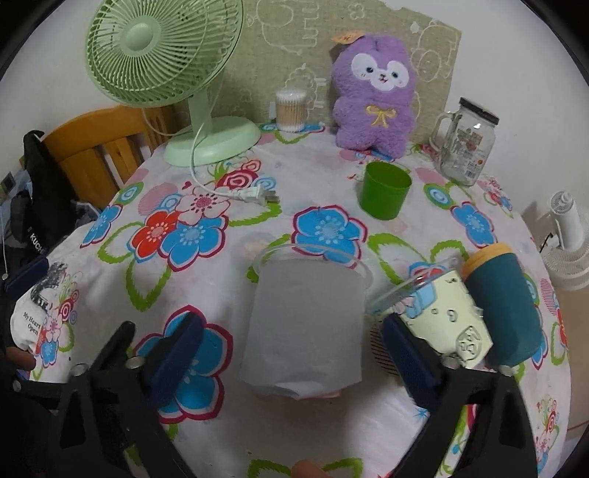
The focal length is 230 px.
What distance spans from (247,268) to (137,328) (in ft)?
0.377

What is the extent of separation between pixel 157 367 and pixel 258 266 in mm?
136

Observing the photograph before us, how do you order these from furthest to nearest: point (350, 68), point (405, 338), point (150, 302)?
point (350, 68), point (150, 302), point (405, 338)

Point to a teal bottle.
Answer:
(504, 305)

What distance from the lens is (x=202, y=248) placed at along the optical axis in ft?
0.675

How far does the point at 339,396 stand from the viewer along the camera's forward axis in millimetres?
130

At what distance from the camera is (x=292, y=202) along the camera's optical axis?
0.245 meters

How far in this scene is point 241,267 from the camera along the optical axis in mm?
194

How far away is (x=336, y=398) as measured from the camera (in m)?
0.129

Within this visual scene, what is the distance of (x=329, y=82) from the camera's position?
0.325 metres

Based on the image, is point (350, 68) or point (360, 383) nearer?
point (360, 383)

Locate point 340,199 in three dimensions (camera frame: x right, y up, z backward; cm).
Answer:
(5.4, 5.9, -25.0)

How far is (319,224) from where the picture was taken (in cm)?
22.5

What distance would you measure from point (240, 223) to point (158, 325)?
128 mm

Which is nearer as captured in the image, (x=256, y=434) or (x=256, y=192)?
(x=256, y=434)

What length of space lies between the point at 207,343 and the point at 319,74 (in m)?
0.436

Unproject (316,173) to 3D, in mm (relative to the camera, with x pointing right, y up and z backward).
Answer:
(31, 102, -282)

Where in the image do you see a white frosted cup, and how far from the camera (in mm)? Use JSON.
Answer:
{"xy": [303, 324], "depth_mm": 103}

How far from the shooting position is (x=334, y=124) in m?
0.393

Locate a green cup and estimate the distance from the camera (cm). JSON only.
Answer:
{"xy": [385, 190], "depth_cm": 20.2}

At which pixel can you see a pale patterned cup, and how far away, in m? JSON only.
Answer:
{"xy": [437, 324], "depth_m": 0.099}
